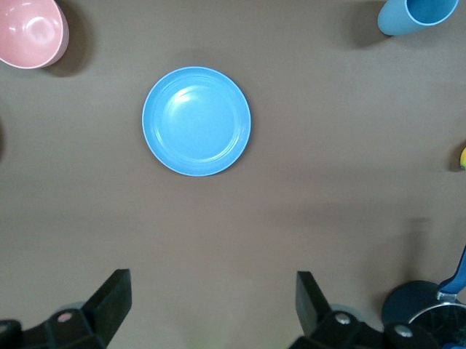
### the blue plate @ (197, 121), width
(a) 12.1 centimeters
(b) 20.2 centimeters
(b)

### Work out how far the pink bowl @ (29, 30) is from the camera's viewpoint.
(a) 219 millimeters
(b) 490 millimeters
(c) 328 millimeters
(b)

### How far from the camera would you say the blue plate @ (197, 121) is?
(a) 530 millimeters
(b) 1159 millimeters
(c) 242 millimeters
(a)

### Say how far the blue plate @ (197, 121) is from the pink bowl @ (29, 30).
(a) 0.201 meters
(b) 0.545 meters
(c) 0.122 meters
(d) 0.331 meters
(d)

